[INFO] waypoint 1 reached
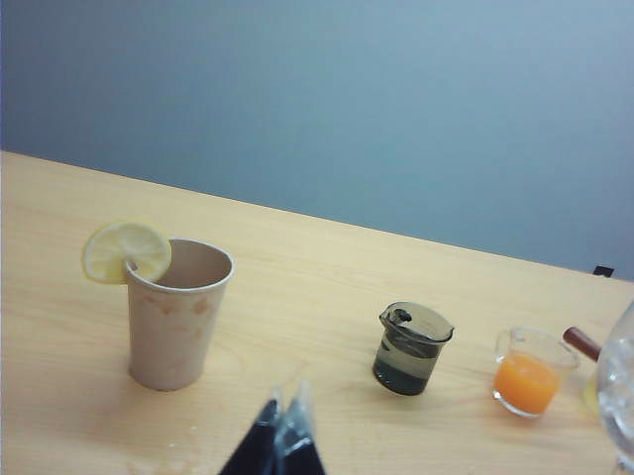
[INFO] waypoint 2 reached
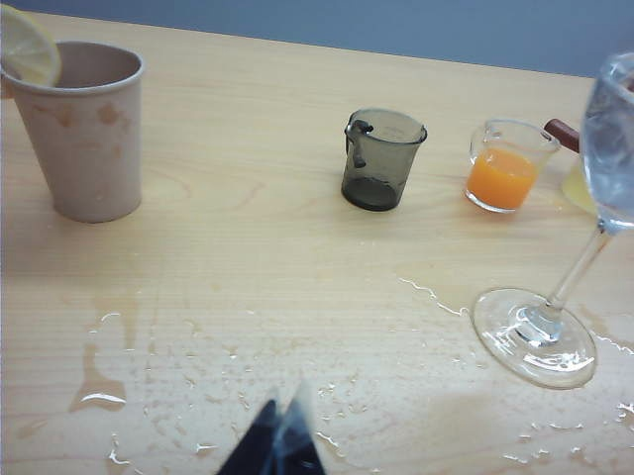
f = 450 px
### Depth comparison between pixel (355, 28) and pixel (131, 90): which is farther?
pixel (355, 28)

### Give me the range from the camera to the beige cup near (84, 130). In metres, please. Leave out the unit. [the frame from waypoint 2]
0.25

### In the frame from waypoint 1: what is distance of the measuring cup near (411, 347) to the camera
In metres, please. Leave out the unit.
0.37

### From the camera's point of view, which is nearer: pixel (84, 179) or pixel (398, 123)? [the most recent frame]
pixel (84, 179)

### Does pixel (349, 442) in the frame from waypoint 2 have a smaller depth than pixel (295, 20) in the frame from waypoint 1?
yes

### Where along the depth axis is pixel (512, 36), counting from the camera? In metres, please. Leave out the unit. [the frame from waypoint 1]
1.55

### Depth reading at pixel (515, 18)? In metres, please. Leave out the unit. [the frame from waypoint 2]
0.68

